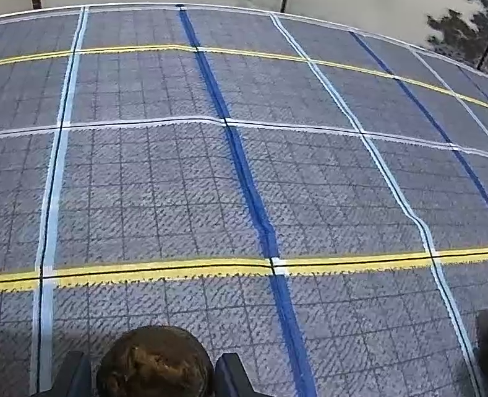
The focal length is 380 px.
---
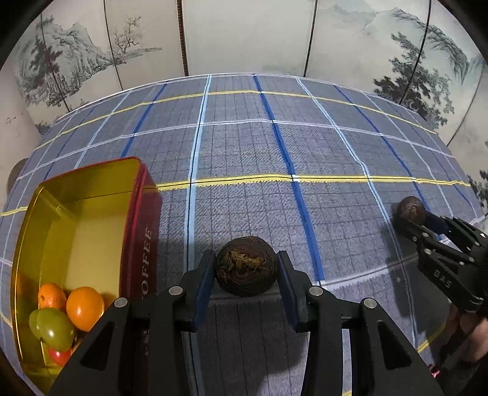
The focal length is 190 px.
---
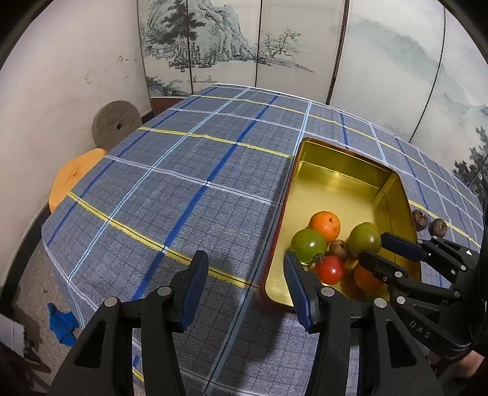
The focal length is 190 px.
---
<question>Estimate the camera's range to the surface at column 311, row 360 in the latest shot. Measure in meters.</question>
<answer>around 0.124m</answer>
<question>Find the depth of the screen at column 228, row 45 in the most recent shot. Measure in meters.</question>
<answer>around 0.835m</answer>
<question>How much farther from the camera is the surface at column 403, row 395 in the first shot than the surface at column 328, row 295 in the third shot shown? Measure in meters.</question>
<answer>0.073m</answer>
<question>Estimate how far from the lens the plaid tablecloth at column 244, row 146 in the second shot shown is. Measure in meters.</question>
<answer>around 0.213m</answer>
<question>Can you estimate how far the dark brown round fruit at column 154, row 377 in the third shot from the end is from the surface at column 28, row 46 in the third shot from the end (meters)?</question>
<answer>around 0.310m</answer>
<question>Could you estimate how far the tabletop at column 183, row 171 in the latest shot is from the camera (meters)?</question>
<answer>around 0.271m</answer>
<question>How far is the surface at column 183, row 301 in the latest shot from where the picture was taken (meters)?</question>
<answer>around 0.070m</answer>
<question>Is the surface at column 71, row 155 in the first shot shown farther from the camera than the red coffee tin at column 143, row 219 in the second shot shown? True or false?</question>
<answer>true</answer>
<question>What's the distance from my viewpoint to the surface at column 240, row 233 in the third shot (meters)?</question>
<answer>around 0.211m</answer>
